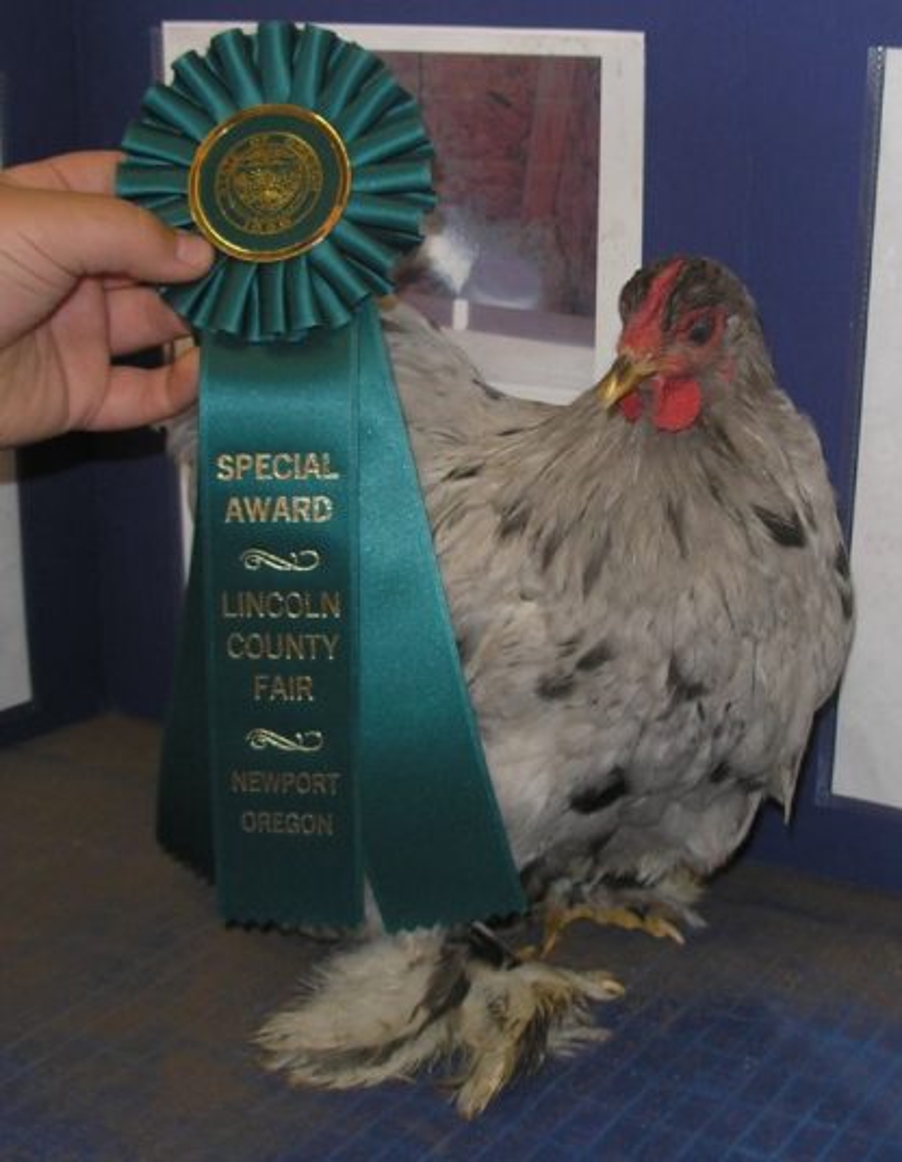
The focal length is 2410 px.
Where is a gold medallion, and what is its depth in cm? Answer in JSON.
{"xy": [269, 183], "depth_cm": 80.0}
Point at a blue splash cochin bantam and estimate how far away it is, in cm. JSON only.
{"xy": [599, 662], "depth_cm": 78.5}
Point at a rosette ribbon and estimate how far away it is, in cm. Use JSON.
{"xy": [308, 504], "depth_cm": 80.6}
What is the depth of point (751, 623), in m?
0.791
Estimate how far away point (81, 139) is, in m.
1.024
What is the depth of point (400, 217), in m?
0.798
